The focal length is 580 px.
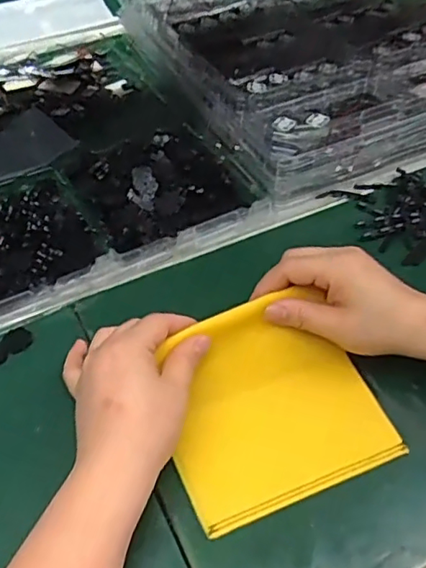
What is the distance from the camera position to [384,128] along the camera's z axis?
0.570 meters

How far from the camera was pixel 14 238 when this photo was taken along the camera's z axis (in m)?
0.505

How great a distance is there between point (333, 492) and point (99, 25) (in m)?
0.749

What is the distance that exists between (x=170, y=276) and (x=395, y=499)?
25.6 centimetres

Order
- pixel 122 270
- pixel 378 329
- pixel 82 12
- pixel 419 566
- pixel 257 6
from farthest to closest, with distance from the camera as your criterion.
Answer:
pixel 82 12, pixel 257 6, pixel 122 270, pixel 378 329, pixel 419 566

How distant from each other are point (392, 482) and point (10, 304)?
1.076 ft

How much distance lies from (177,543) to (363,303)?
20.2cm

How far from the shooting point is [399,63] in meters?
0.650

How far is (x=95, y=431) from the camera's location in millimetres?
347

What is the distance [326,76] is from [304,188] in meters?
0.153

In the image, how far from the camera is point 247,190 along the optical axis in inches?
23.00

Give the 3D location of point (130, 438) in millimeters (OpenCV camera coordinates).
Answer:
(-49, 91, 343)

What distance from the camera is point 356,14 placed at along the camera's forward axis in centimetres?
74.2

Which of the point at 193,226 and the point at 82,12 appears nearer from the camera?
the point at 193,226

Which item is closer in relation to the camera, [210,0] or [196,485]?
[196,485]

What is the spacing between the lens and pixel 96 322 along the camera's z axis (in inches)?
19.17

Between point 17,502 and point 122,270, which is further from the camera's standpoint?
point 122,270

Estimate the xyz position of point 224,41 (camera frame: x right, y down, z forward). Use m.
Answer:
(0.013, -0.293, 0.689)

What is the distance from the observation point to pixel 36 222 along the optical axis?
20.32 inches

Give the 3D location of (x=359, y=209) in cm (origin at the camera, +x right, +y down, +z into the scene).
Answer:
(14.3, -7.4, 57.1)

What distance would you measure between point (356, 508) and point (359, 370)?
10.3 centimetres

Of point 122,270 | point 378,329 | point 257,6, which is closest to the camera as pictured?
point 378,329

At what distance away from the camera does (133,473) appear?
33.8 cm
